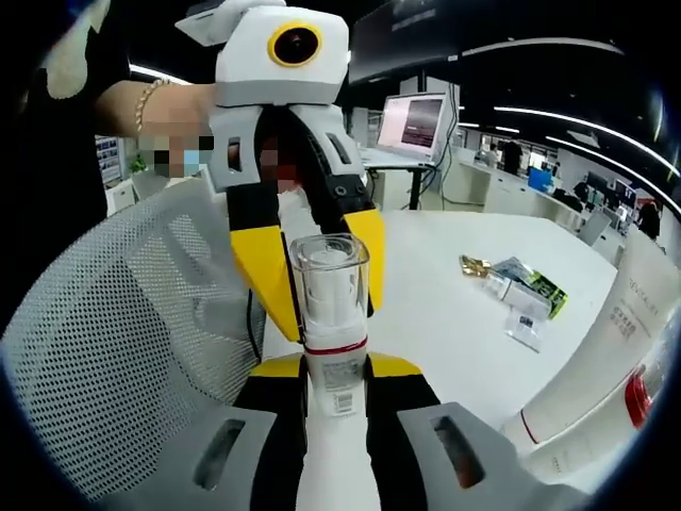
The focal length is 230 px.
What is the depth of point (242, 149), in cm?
9.3
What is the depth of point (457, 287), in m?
0.30
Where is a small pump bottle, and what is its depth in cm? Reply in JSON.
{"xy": [334, 320], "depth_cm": 8.4}
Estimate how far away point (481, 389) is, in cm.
15.6
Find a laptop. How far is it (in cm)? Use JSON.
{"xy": [410, 122], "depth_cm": 64.6}
